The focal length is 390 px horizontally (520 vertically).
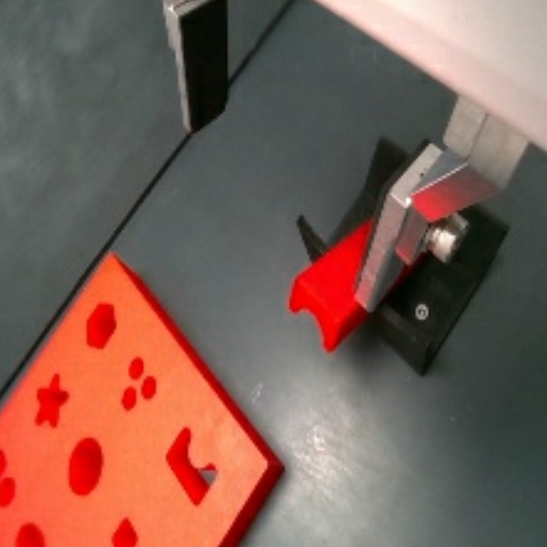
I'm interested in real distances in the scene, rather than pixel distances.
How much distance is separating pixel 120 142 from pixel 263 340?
24.4 cm

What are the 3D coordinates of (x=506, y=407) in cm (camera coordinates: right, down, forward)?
(17.6, 7.6, 30.0)

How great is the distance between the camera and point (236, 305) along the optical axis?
0.39m

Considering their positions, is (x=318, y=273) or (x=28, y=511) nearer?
(x=318, y=273)

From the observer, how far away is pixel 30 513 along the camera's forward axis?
1.083 feet

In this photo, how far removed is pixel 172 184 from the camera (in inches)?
18.01

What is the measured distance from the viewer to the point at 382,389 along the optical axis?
1.077 feet

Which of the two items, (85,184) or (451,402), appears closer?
(451,402)

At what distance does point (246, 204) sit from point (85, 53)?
218 millimetres

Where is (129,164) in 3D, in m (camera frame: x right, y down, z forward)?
(-0.169, -0.096, 0.446)

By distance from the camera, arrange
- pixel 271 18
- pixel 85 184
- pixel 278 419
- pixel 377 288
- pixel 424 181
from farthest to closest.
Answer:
1. pixel 271 18
2. pixel 85 184
3. pixel 278 419
4. pixel 377 288
5. pixel 424 181

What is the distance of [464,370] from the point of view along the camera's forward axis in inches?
12.42

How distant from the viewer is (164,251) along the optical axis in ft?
1.42

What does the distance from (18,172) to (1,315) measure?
12.4cm

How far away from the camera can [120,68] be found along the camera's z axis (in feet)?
1.40

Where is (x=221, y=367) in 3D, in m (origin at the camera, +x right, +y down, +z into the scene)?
(-0.050, 0.068, 0.374)

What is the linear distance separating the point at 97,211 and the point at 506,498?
44.0 centimetres

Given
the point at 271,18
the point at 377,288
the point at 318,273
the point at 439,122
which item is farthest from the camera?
the point at 271,18

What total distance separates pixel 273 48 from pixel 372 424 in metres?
0.35

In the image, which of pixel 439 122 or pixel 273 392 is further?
pixel 439 122

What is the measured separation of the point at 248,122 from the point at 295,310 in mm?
243

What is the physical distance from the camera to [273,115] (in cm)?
44.4

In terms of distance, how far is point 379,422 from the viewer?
322 millimetres
